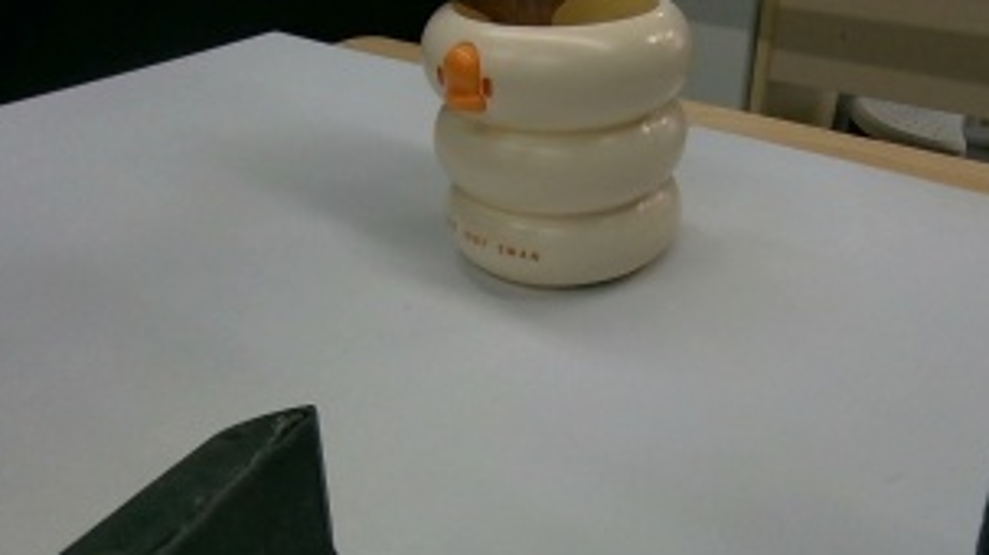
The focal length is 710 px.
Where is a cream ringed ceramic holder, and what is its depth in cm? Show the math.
Position in the image: (559, 135)
Edge pixels: (435, 140), (683, 140)
Apparent span = 683 - 435 = 248 px
Actual span ~ 9.6 cm
Distance = focal length * actual span / apparent span = 710 * 9.6 / 248 = 27.5 cm
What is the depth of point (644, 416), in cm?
23.7
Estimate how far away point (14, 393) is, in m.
0.248
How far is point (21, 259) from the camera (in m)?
0.320
